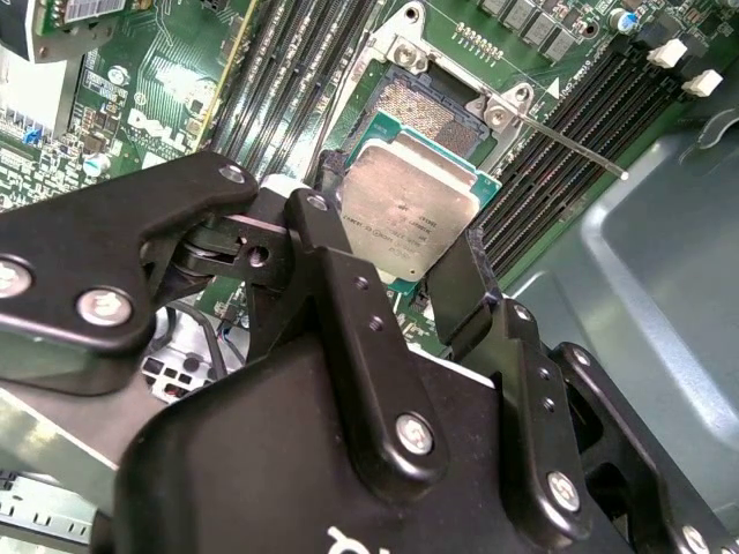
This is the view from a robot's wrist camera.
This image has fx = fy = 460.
distance from the cpu seen at <410, 212> to the thin metal locking lever seen at <566, 143>: 10 centimetres.
distance from the point at <236, 332> to the point at <109, 171>: 12 centimetres.
distance from the point at <561, 471> to the point at <415, 87>: 16 centimetres.
distance from the point at <352, 91> to the point at <524, 79>: 7 centimetres.
